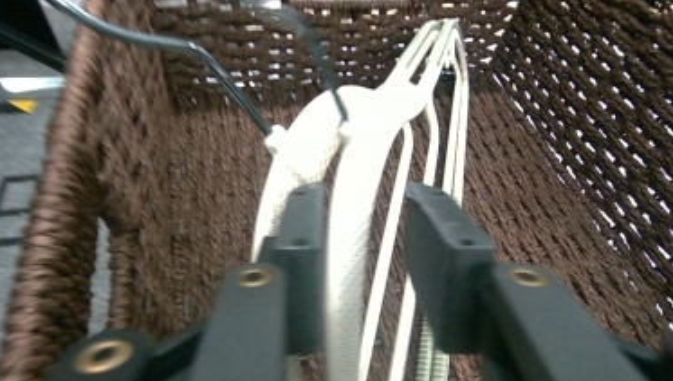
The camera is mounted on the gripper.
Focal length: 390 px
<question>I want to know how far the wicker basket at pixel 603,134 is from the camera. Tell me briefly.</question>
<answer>Somewhere near 0.231 m.</answer>
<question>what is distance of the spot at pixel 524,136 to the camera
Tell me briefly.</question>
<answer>It's about 0.278 m away.</answer>
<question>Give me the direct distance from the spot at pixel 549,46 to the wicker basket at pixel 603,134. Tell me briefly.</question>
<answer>Looks like 0.070 m.</answer>
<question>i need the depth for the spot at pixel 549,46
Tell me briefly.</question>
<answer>Close to 0.257 m.</answer>
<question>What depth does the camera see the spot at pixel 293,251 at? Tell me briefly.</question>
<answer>Around 0.076 m.</answer>
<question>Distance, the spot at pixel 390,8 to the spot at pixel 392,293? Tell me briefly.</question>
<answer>0.170 m or so.</answer>
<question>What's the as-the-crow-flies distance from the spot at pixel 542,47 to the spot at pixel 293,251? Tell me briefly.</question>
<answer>I get 0.261 m.</answer>
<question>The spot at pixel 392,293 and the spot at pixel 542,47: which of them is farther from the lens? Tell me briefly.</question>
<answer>The spot at pixel 542,47 is the farther one.</answer>
